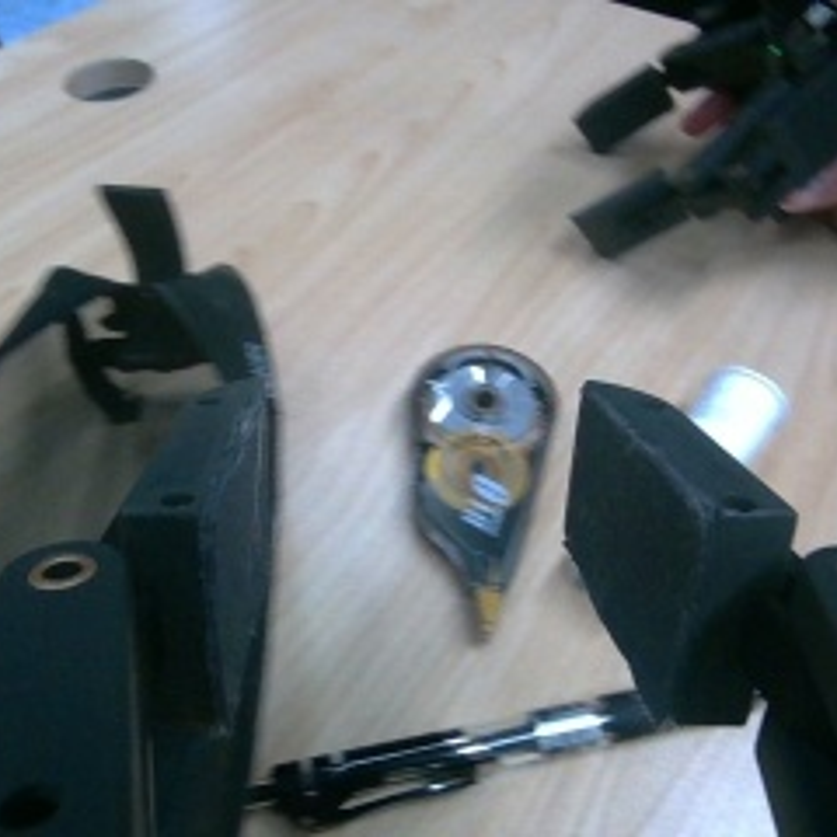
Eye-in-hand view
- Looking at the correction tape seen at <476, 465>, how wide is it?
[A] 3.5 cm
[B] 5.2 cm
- [A] 3.5 cm
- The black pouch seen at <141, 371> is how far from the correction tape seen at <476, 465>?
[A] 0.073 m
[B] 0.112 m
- [B] 0.112 m
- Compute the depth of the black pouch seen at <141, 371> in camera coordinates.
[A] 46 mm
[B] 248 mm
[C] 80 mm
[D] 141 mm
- [B] 248 mm
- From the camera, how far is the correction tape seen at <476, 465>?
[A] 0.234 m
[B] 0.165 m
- [A] 0.234 m
